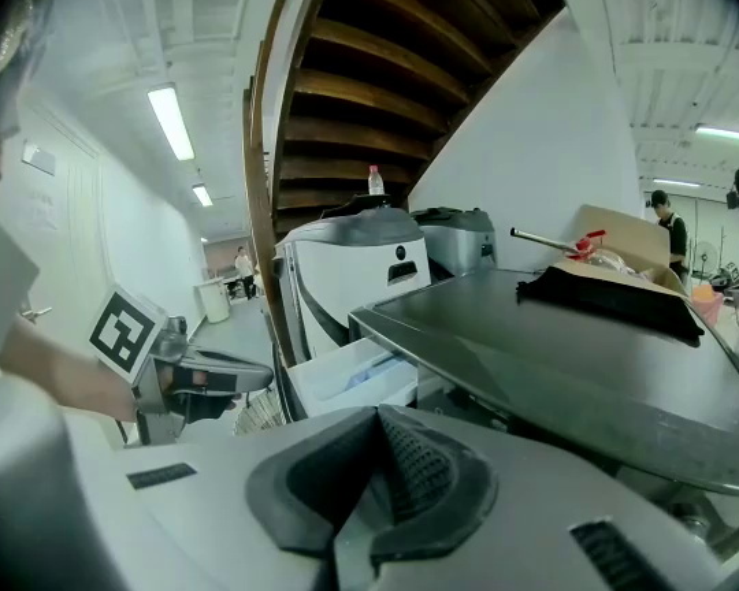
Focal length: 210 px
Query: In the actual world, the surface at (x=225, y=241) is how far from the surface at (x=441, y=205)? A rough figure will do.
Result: 461 cm.
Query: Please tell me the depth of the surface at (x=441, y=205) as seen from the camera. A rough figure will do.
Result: 160 cm.
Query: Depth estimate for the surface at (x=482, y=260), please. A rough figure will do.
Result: 108 cm.
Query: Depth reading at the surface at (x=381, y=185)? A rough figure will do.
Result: 85 cm.
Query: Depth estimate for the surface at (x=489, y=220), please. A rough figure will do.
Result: 111 cm.
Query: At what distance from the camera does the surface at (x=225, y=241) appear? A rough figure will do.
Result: 412 cm.
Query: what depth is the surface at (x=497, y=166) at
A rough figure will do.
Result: 114 cm.
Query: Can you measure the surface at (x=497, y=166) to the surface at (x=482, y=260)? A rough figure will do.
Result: 73 cm.
